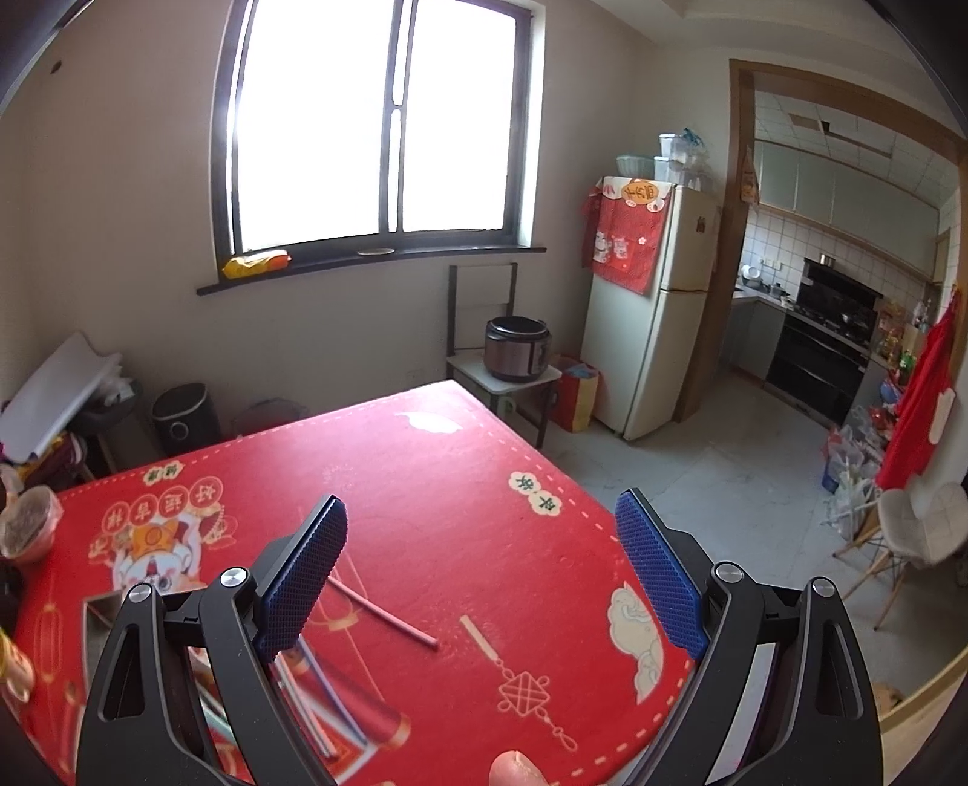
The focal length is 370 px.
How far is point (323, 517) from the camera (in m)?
0.10
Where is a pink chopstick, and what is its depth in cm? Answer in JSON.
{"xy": [388, 617], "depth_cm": 38.6}
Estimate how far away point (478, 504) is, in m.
0.56
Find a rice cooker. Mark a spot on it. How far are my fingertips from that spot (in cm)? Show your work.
Where the fingertips would meet: at (480, 504), depth ~ 12.9 cm
Rice cooker: at (517, 347), depth ~ 144.3 cm
Ahead = object depth - fingertip depth = 144.3 - 12.9 = 131.4 cm
Right of the fingertips ~ 15.5 cm
Down from the fingertips ~ -24.8 cm
Total distance = sqrt(ahead**2 + right**2 + down**2) = sqrt(131.4**2 + 15.5**2 + (-24.8)**2) = 134.6 cm
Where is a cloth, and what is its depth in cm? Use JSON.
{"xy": [436, 483], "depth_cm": 60.1}
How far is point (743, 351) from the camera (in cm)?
277.3
